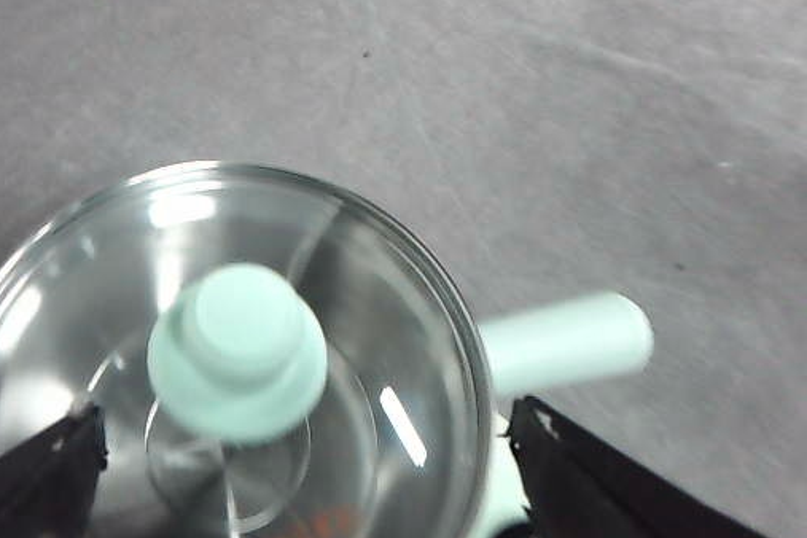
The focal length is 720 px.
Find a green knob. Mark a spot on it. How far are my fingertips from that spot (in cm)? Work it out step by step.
Where the fingertips would meet: pixel (315, 422), depth ≈ 12.3 cm
Green knob: pixel (237, 352), depth ≈ 18.1 cm
Forward = object depth − fingertip depth = 18.1 − 12.3 = 5.8 cm
Right of the fingertips ≈ -1.9 cm
Down from the fingertips ≈ -0.4 cm
Distance = √(forward² + right² + down²) = √(5.8² + (-1.9)² + (-0.4)²) = 6.1 cm
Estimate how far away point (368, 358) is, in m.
0.24
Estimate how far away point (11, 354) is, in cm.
21.8
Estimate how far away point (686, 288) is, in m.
0.43
